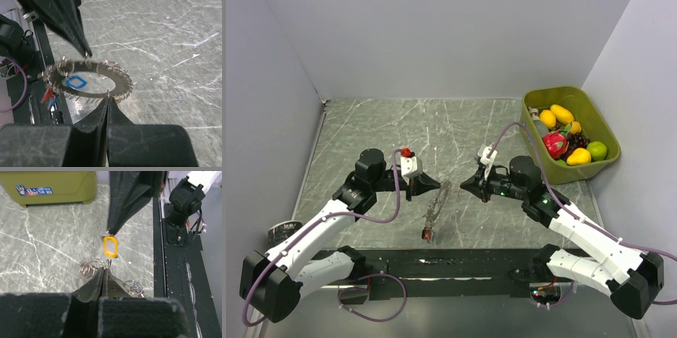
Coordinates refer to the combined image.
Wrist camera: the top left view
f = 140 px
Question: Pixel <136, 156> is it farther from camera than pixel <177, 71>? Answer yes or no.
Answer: no

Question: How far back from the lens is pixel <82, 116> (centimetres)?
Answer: 37.8 cm

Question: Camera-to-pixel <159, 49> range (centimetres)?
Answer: 44.2 cm

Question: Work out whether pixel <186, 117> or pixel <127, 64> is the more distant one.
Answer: pixel <127, 64>

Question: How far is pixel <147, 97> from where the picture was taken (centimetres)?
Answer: 38.2 cm

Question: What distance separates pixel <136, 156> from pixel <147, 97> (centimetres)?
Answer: 36.5 cm

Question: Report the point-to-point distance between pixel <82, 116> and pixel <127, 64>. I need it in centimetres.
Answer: 20.7 cm

